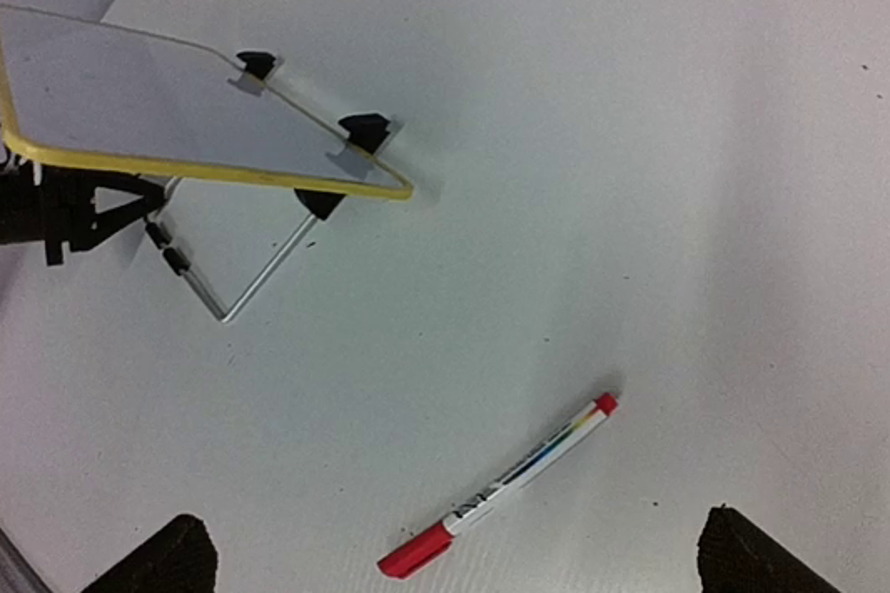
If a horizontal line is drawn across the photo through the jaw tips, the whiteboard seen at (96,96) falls above it.
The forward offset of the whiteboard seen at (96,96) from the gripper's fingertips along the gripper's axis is 0.173 meters.
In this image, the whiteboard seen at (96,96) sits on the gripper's left.
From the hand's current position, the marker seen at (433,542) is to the left.
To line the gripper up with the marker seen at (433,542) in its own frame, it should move 0.013 meters left and 0.148 meters down.
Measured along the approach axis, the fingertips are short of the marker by 0.107 meters.
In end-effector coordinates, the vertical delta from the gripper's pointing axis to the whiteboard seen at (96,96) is 0.056 meters up.
